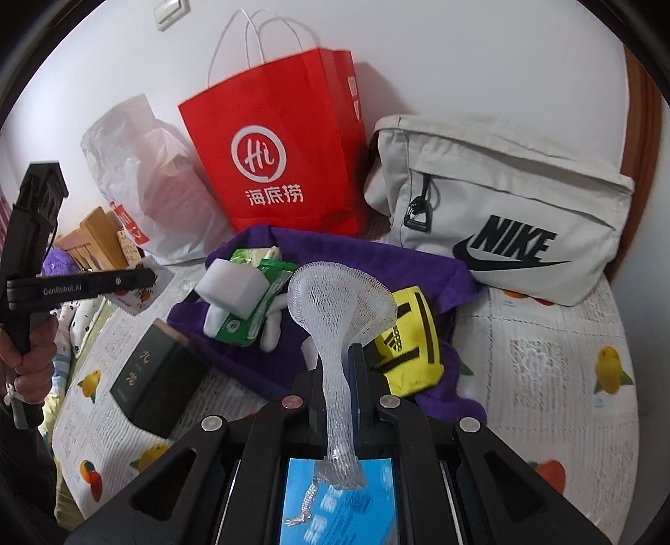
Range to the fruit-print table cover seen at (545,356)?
0.206 metres, roughly.
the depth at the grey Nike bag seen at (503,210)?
Roughly 0.214 metres.
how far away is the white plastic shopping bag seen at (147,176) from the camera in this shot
Around 0.291 metres.
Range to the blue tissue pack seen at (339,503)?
About 0.119 metres from the camera.
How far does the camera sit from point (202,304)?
It's 0.331 metres away.
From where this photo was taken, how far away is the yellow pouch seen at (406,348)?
Close to 0.213 metres.
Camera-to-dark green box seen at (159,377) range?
The camera is 0.206 metres from the dark green box seen at (159,377).
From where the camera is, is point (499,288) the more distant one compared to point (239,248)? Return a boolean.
false
